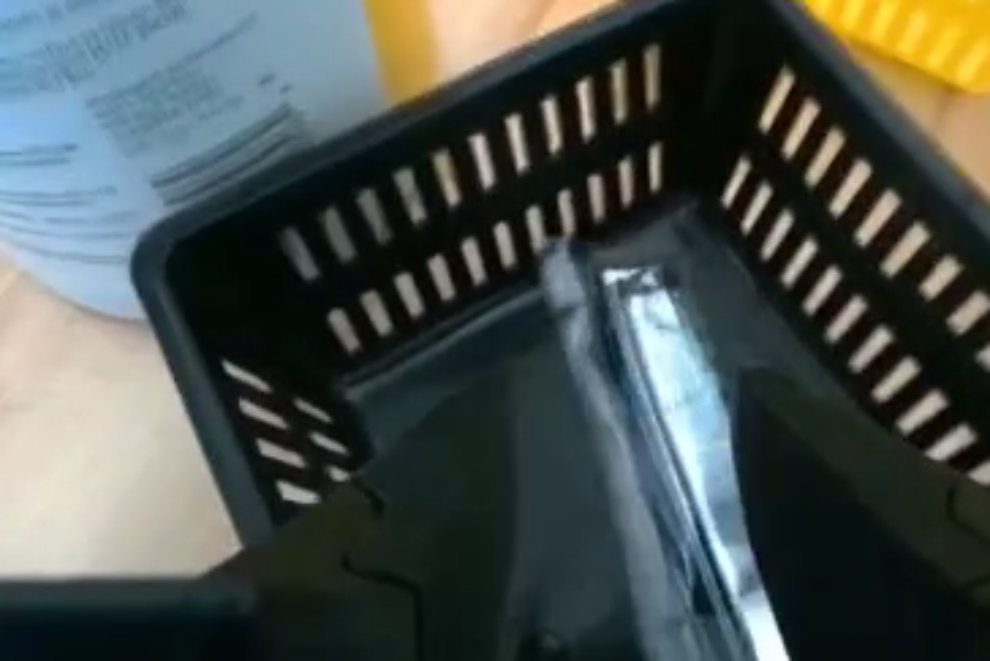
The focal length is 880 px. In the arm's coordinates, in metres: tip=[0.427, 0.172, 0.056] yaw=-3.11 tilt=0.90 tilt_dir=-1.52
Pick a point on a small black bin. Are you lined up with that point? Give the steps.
Small black bin: pixel (463, 172)
Spot straight below the gripper: (619, 526)
Offset right in the picture ≈ -0.025 m
Offset up in the picture ≈ 0.051 m
Picture right, in the arm's axes = (cos(yaw), sin(yaw)) = (cos(-3.11), sin(-3.11)) = (-1.000, -0.032)
Picture up, in the arm's axes = (-sin(yaw), cos(yaw)) = (0.032, -1.000)
Move = offset right × picture right + offset up × picture up = -0.025 × (-1.000, -0.032) + 0.051 × (0.032, -1.000) = (0.027, -0.050) m
New position = tip + move = (0.427, 0.172) + (0.027, -0.050) = (0.454, 0.122) m
Length of the move = √(0.027² + (-0.050)²) = 0.057 m
Lined up (within 0.02 m)? 0.057 ≥ 0.02, so no
